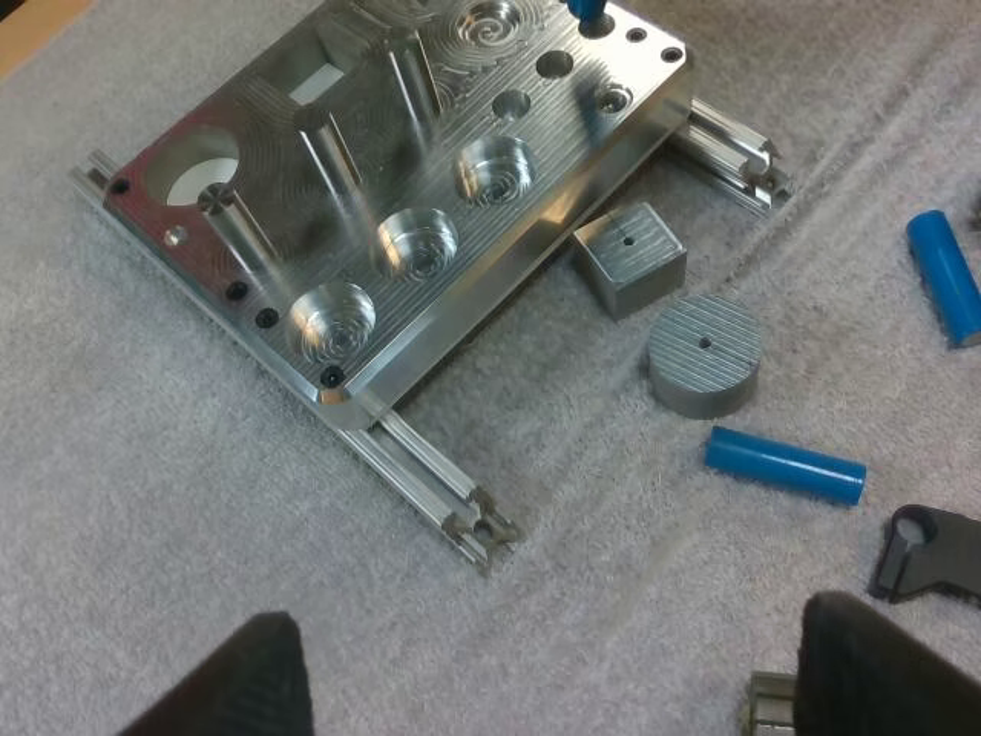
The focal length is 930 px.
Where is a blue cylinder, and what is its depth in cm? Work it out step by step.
Pixel: (738, 453)
Opposite edges: (707, 444), (863, 487)
Span in pixels = sqrt((863 - 707)**2 + (487 - 444)**2) = 162 px
True span ~ 6.5 cm
Distance = focal length * true span / span in pixels = 930 * 6.5 / 162 = 37.3 cm
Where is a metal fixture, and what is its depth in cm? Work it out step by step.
Pixel: (632, 259)
Opposite edges: (608, 213), (653, 300)
Span in pixels = sqrt((653 - 608)**2 + (300 - 213)**2) = 98 px
True span ~ 4.7 cm
Distance = focal length * true span / span in pixels = 930 * 4.7 / 98 = 44.6 cm
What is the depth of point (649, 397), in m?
0.436
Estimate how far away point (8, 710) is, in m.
0.416
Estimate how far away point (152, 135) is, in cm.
55.8
